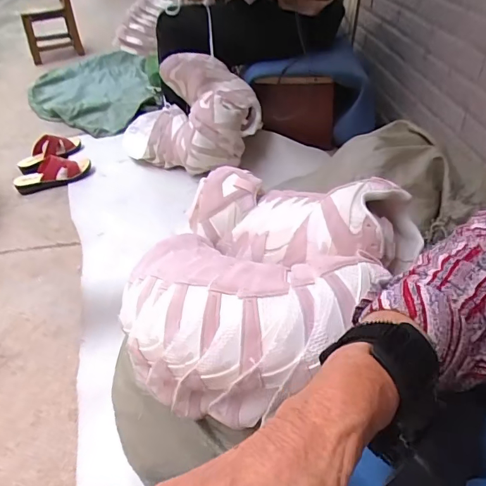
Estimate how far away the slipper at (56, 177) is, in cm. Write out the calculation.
Edge pixels: (13, 182), (91, 162)
Actual size across the line of sight ≈ 25.8 cm
Size in the image = sqrt((91 - 13)^2 + (182 - 162)^2) = 81 px
Focal length ≈ 440 px
Depth = focal length * actual size / size in the image = 440 * 25.8 / 81 = 140.1 cm
